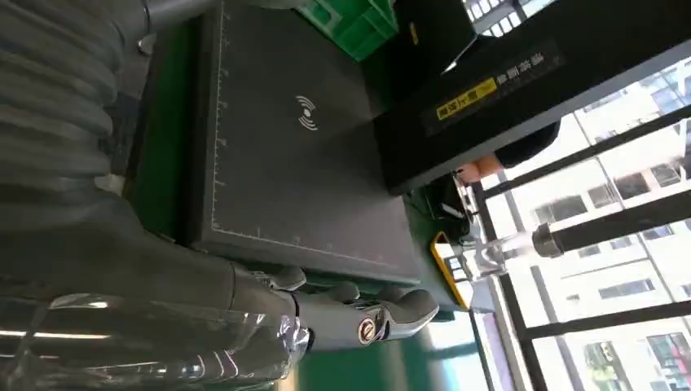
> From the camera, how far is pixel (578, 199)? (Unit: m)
3.550 m
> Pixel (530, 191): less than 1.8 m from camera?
no
